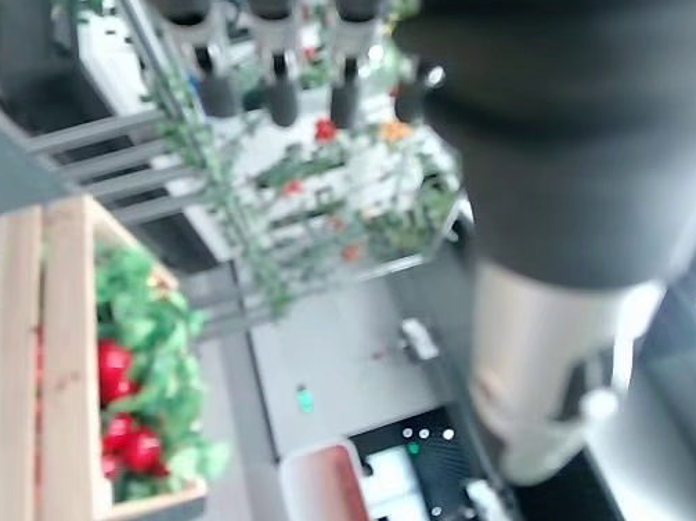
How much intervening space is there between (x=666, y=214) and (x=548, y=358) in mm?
66

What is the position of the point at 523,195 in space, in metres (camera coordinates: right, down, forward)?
(0.031, -0.012, 0.079)

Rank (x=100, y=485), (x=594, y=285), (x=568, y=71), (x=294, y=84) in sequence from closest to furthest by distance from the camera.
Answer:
(x=568, y=71) → (x=594, y=285) → (x=294, y=84) → (x=100, y=485)

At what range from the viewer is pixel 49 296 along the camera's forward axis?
18.54 inches

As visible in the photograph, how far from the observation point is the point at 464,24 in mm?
64

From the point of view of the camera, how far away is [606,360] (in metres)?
0.118

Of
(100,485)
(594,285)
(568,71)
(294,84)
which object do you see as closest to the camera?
(568,71)

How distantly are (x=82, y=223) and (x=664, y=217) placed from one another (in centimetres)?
57.8

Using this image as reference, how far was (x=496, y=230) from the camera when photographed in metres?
0.090

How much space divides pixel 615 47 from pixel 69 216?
59.9 centimetres

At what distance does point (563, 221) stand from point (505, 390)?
88 mm

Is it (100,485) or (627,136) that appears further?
(100,485)

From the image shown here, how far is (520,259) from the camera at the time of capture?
0.091 m

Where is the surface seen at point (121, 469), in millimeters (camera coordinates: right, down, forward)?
(-269, 248, 502)

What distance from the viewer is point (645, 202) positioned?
72mm

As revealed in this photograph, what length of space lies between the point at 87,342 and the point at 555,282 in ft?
1.586

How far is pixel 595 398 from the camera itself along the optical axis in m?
0.141

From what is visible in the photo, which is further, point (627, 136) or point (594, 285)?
point (594, 285)

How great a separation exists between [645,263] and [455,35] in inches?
2.13

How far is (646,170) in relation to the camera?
6.8 cm

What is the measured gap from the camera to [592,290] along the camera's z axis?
8.9 cm

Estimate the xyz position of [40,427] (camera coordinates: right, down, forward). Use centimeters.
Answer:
(-29.9, 16.3, 40.6)
